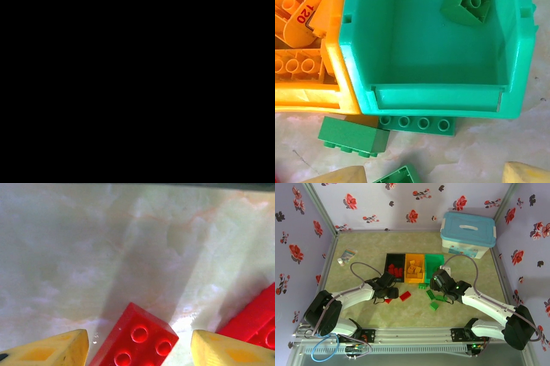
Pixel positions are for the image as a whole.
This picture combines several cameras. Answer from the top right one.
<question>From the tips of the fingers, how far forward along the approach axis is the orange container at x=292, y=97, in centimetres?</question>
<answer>Approx. 10.2 cm.</answer>
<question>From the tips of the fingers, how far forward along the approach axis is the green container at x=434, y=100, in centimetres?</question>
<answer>Approx. 8.4 cm.</answer>
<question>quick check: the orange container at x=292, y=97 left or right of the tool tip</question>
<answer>Left.</answer>
